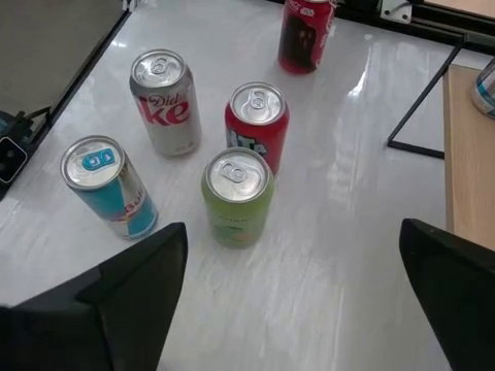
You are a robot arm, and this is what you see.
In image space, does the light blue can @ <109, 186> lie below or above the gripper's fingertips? In the image, the light blue can @ <109, 186> is above the gripper's fingertips.
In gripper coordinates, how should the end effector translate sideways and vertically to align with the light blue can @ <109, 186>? Move the gripper 13.7 centimetres to the left and 4.0 centimetres down.
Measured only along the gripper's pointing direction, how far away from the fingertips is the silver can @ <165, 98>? It's 25.0 centimetres.
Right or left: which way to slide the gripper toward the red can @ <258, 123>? Looks like left.
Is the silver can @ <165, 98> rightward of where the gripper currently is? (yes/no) no
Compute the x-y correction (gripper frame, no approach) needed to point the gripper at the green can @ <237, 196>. The sideways and vertical offset from the gripper's axis to the green can @ <237, 196> is 3.3 centimetres to the left and 5.2 centimetres down.
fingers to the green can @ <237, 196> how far I estimate 17.7 centimetres.
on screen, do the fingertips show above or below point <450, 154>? In the picture, the fingertips are below point <450, 154>.
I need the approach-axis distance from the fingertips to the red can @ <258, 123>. 22.1 centimetres from the fingertips.
